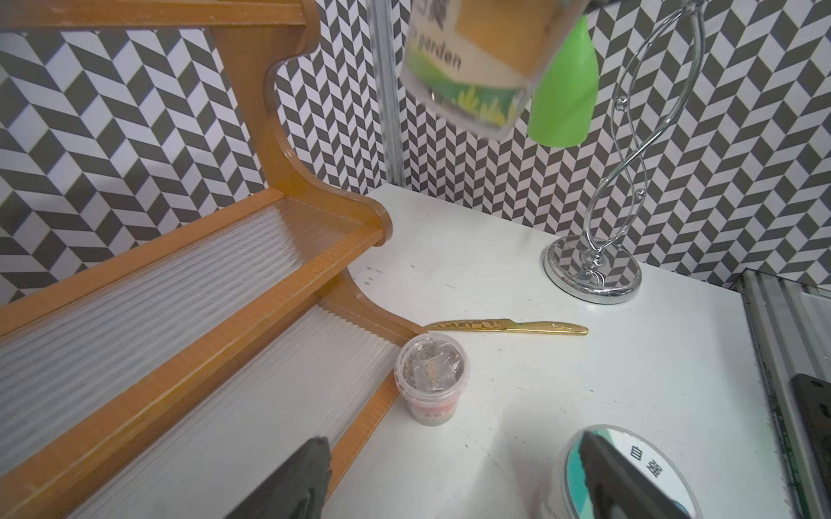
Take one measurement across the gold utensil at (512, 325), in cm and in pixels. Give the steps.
Actual size ≈ 20.7 cm
Opposite edges: (431, 323), (587, 328)
Apparent size = √((587 - 431)² + (328 - 323)²) = 156 px
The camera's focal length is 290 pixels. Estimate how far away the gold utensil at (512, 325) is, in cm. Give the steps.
Distance from the camera = focal length · actual size / apparent size = 290 · 20.7 / 156 = 38.5 cm
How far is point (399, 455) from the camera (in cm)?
27.2
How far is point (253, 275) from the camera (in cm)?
21.6
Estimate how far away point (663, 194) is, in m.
0.47
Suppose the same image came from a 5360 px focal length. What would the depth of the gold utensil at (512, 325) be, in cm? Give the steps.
Distance from the camera = focal length · actual size / apparent size = 5360 · 20.7 / 156 = 711.2 cm
